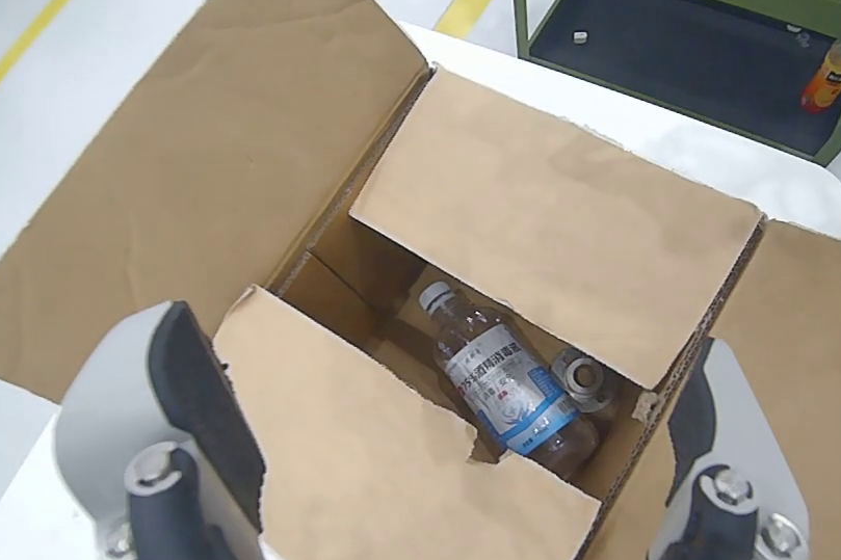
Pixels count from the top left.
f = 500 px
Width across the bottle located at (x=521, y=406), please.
63 mm

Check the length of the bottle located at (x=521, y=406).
183 mm

